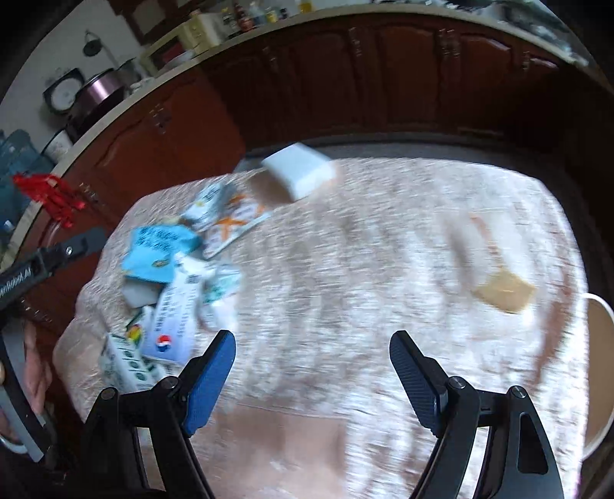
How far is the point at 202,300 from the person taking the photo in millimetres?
218

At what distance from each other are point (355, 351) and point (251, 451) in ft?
0.401

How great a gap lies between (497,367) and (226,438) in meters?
0.232

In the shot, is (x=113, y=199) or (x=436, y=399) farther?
(x=113, y=199)

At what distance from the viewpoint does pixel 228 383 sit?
0.188 meters

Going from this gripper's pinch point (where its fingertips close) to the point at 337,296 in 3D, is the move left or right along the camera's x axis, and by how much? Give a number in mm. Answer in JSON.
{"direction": "right", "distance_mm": 24}

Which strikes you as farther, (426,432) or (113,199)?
(113,199)

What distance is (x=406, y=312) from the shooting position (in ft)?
0.589

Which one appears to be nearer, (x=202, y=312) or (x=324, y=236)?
(x=202, y=312)

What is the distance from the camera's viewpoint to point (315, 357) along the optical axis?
0.598ft

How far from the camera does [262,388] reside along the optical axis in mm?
179

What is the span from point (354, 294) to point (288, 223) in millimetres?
115

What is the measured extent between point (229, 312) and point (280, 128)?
4.202 ft

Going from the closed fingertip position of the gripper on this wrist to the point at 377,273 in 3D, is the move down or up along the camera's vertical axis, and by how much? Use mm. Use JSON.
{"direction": "up", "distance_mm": 35}

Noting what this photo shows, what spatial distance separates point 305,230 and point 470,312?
182mm

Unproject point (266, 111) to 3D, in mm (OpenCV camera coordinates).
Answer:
(-233, -884, 1075)

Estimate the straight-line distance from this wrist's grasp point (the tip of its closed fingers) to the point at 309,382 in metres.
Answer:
0.065

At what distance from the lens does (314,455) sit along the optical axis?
14.0 cm

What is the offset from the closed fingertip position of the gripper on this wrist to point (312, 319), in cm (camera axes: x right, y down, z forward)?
(0.2, 0.4, 7.1)

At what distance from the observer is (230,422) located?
168 millimetres

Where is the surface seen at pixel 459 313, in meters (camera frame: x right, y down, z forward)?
(0.123, 0.033, 0.164)

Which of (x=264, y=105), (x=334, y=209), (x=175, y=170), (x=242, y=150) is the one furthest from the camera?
(x=242, y=150)

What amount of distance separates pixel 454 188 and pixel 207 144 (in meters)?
1.179

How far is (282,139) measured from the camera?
1.242 m

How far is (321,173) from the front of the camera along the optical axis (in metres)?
0.267

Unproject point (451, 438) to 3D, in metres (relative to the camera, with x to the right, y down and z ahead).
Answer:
(0.039, 0.045, 0.044)

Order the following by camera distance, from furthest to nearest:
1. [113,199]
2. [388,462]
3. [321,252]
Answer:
[113,199], [321,252], [388,462]
